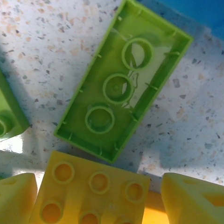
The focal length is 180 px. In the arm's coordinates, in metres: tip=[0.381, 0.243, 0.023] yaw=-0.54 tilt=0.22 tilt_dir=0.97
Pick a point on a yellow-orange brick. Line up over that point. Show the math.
Yellow-orange brick: at (90, 194)
Where the gripper would land: (98, 181)
Gap right in the image ≈ -0.004 m
Gap up in the image ≈ 0.000 m
Image right, in the arm's axes = (cos(yaw), sin(yaw)) = (cos(-0.54), sin(-0.54)) = (0.858, -0.514)
Image up, in the arm's axes = (-sin(yaw), cos(yaw)) = (0.514, 0.858)
Move = gap right * image right + gap up * image up = -0.004 * (0.858, -0.514) + 0.000 * (0.514, 0.858) = (-0.003, 0.002) m
Target = tip + move = (0.381, 0.243) + (-0.003, 0.002) = (0.378, 0.245) m
Distance to move = sqrt((-0.003)^2 + 0.002^2) = 0.004 m
Lined up before the move (within 0.02 m)? 0.004 < 0.02, so yes
